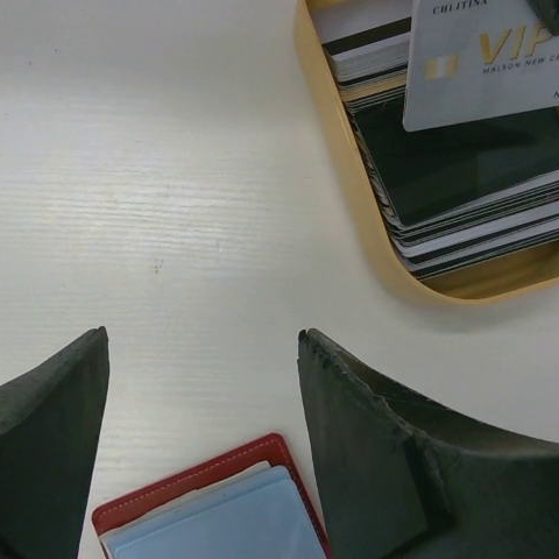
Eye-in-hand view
<question>How far left or right of the fingertips is the red cover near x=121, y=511? Use meters. Digits only. Positive means right.</question>
<answer>-0.041</answer>
